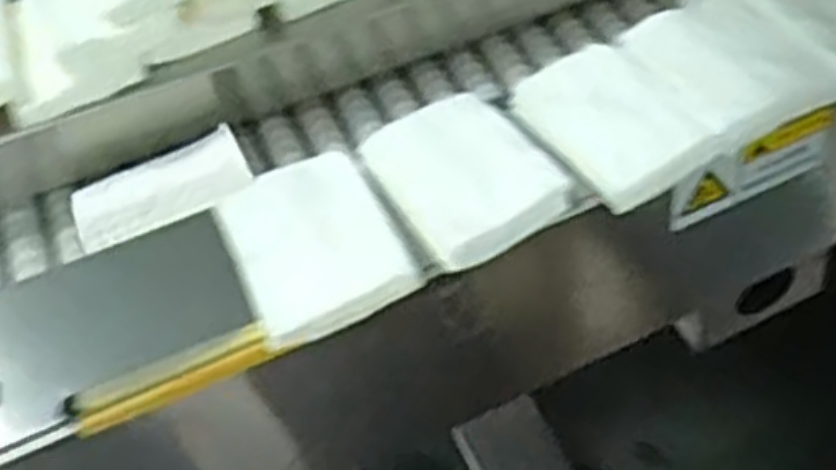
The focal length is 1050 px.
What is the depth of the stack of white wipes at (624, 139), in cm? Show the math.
Opposite edges: (551, 64), (675, 185)
True size ≈ 9.5 cm
Size in the image = √((675 − 551)² + (185 − 64)²) = 173 px
Distance from the camera = focal length × true size / size in the image = 1050 × 9.5 / 173 = 57.7 cm
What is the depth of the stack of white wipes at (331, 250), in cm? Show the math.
Opposite edges: (271, 170), (349, 325)
True size ≈ 8.6 cm
Size in the image = √((349 − 271)² + (325 − 170)²) = 174 px
Distance from the camera = focal length × true size / size in the image = 1050 × 8.6 / 174 = 51.9 cm
